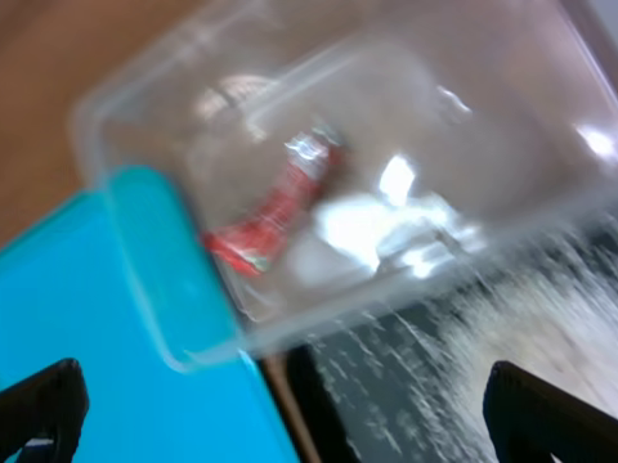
Distance between end-effector fingertips and the red wrapper at (245,243)? Measure in meters.
=> About 0.232 meters
